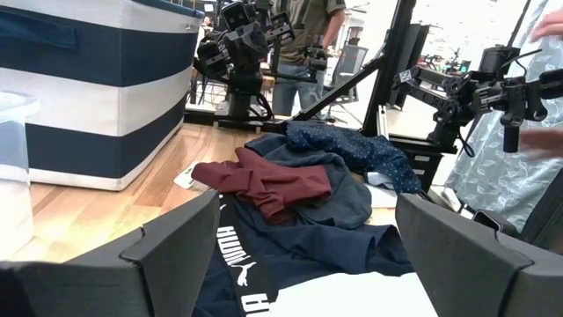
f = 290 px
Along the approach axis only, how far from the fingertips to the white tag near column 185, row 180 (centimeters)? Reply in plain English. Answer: Along the tool axis, the white tag near column 185, row 180 sits beyond the tool tip by 36.1 centimetres.
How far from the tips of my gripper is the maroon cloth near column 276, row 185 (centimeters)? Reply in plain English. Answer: The gap between the jaw tips and the maroon cloth near column 276, row 185 is about 33.3 centimetres.
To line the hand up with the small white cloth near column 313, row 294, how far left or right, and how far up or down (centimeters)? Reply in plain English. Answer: To center the small white cloth near column 313, row 294 on the tool axis, the gripper moves 1.8 centimetres to the right and 15.5 centimetres down.
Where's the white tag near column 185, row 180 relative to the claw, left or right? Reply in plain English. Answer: Compared with the jaws, the white tag near column 185, row 180 is off to the left.
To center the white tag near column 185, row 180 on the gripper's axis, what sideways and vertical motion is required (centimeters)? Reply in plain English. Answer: In the tool frame, pointing the fingers straight at the white tag near column 185, row 180 calls for a shift of 18.5 centimetres to the left and 14.8 centimetres down.
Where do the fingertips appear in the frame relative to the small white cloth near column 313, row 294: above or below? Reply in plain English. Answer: The fingertips appear above the small white cloth near column 313, row 294 in the frame.
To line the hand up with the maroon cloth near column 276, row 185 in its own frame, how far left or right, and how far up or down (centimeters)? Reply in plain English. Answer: To center the maroon cloth near column 276, row 185 on the tool axis, the gripper moves 2.2 centimetres to the left and 13.1 centimetres down.
